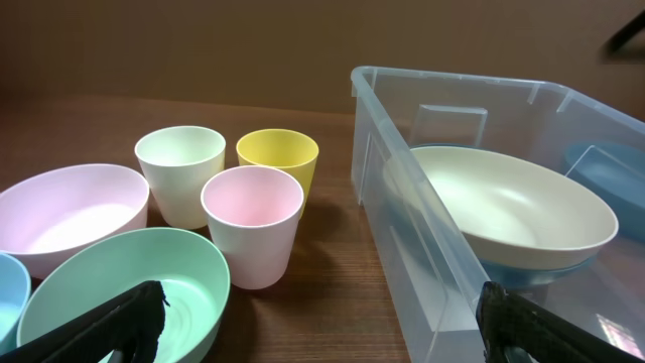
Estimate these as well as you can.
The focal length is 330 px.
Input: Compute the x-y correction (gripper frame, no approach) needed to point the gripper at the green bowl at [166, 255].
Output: 12.6 cm left; 9.6 cm down
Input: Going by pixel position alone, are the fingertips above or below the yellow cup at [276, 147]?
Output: Below
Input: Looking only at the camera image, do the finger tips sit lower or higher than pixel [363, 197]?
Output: Lower
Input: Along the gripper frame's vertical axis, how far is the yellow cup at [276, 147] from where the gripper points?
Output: 4.6 cm down
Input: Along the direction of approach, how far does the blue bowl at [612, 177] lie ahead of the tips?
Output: Roughly 23.1 cm
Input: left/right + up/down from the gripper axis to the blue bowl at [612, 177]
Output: 29.7 cm right; 7.1 cm down
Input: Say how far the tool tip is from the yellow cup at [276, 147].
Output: Roughly 25.9 cm
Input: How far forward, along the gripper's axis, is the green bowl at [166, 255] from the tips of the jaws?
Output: Roughly 13.8 cm
